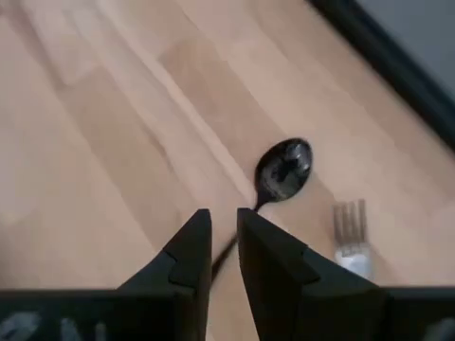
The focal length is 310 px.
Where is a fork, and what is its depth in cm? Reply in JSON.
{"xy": [352, 255], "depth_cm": 21.9}
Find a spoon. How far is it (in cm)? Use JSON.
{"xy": [284, 166], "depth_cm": 23.3}
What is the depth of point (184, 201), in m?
0.237
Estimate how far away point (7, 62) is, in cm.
27.2
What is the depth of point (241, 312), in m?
0.216
